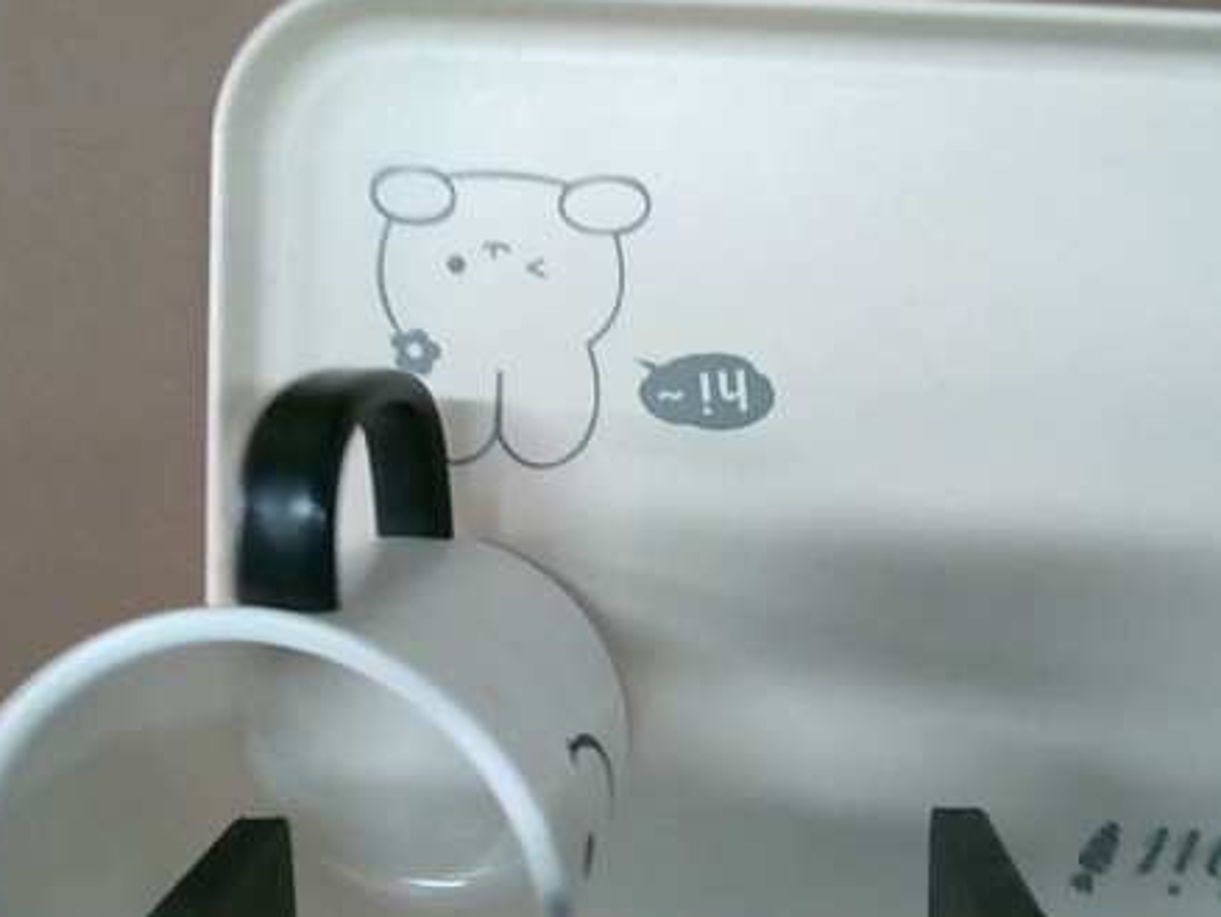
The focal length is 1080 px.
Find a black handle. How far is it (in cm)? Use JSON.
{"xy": [296, 447], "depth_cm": 16.6}
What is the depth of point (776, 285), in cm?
22.6
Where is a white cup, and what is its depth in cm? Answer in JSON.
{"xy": [321, 731], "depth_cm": 24.0}
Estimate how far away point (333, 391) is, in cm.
17.5
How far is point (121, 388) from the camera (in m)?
0.241
